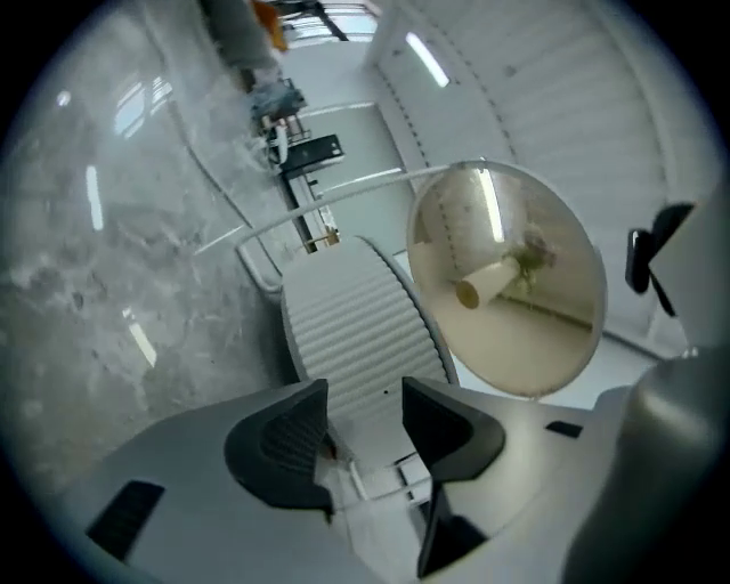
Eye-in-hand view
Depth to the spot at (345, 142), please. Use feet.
8.9 feet
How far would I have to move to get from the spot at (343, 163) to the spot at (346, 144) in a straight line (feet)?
1.4 feet
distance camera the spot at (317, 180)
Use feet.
8.9 feet
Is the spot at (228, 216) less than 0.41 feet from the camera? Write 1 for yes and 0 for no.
0
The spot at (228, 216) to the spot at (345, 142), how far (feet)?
12.3 feet
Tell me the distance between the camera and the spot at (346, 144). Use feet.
8.9 feet
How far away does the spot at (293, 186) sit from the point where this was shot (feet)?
8.4 feet
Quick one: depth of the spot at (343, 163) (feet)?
9.3 feet
